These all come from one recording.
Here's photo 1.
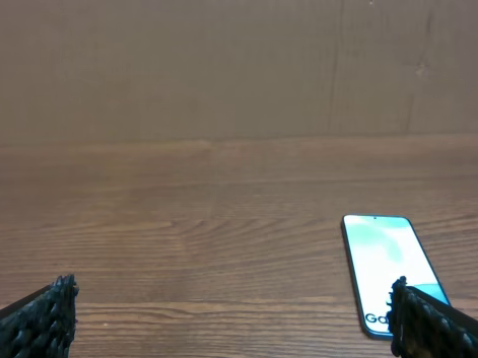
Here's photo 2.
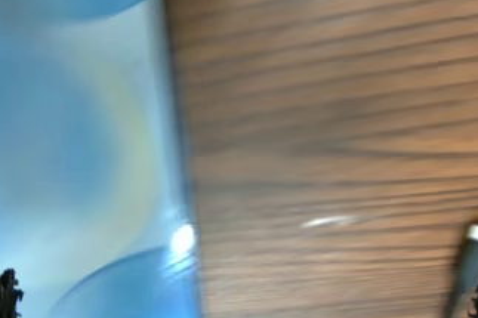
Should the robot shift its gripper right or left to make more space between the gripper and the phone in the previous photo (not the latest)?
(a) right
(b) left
b
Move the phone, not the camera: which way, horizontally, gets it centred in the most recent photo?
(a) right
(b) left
a
